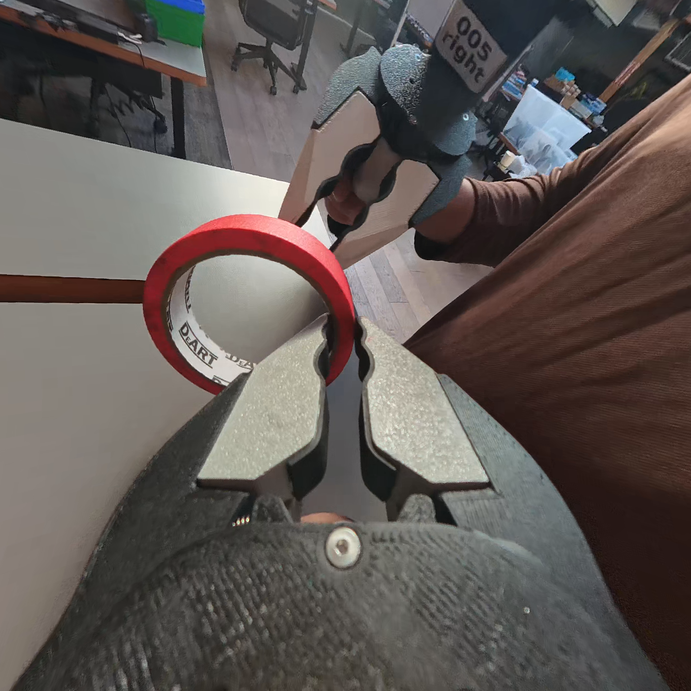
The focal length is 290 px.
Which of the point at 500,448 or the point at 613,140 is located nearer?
the point at 500,448

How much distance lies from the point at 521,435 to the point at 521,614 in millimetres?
166

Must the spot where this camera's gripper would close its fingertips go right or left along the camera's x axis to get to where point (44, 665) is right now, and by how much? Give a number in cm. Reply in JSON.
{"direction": "left", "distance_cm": 4.2}

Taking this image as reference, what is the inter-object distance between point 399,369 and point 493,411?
0.140 metres

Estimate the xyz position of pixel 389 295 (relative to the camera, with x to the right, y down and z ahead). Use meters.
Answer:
(0.288, -0.331, 1.910)

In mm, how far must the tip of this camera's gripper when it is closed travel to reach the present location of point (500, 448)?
98

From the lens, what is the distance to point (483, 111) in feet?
13.807

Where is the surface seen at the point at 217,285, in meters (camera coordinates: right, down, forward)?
(-0.101, -0.047, 0.228)

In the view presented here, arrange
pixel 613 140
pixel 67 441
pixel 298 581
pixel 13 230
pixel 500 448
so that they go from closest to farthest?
pixel 298 581 → pixel 500 448 → pixel 67 441 → pixel 13 230 → pixel 613 140

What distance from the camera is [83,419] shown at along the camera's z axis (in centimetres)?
15.2

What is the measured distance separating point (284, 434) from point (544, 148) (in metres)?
2.924

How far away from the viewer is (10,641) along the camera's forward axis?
0.109 m

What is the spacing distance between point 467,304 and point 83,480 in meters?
0.305

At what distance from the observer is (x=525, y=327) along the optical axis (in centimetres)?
20.7

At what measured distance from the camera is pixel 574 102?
4962 mm

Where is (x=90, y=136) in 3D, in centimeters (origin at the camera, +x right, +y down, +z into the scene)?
(-140.5, -114.8, 159.6)

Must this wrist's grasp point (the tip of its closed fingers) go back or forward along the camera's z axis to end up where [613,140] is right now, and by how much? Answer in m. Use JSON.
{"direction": "forward", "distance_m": 0.105}

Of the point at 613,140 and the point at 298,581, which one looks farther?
the point at 613,140

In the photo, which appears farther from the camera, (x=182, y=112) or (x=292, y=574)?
(x=182, y=112)

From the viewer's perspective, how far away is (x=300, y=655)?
39mm

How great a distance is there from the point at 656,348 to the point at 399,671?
0.193 m

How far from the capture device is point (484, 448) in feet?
0.234

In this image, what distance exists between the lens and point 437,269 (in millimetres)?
2327

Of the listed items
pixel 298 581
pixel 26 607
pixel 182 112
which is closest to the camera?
pixel 298 581

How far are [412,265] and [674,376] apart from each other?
2189mm

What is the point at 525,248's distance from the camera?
0.256 metres

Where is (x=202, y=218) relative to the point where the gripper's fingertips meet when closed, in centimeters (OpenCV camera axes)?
(-12.6, -9.8, 10.5)
